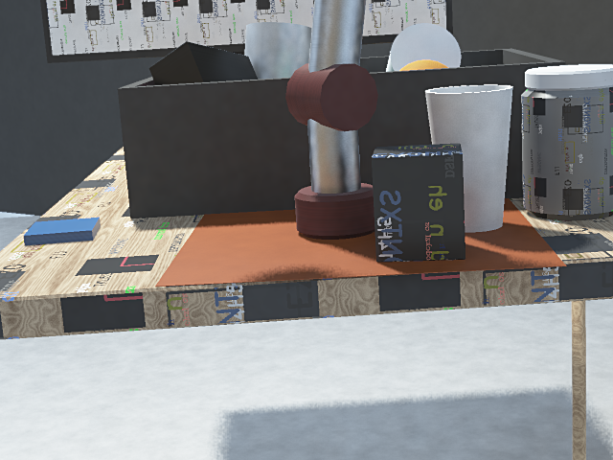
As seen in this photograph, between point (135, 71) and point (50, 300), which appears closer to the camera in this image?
point (50, 300)

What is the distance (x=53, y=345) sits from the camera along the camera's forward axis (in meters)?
3.246

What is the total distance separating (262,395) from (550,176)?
1.988 meters

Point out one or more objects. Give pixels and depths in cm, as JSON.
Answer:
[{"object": "cup", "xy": [478, 143], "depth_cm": 76.9}, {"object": "jar", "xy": [568, 142], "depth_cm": 79.3}]

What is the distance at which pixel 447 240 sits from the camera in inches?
27.81

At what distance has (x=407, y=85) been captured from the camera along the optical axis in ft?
2.949

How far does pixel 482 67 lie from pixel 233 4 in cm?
62.9

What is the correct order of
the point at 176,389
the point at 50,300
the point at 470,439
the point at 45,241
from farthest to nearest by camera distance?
1. the point at 176,389
2. the point at 470,439
3. the point at 45,241
4. the point at 50,300

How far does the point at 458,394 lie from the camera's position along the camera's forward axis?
2.629 meters

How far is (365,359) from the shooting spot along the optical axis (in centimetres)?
293.0

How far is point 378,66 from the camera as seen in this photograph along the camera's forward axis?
46.45 inches

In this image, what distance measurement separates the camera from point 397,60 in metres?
1.042

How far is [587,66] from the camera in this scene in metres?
0.825

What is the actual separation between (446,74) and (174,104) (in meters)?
0.245

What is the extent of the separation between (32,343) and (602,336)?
1.796 m

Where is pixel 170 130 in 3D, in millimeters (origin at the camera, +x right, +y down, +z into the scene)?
(-123, -90, 916)

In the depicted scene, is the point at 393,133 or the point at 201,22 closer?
the point at 393,133

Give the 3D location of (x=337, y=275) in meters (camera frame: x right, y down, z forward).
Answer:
(0.021, 0.031, 0.688)
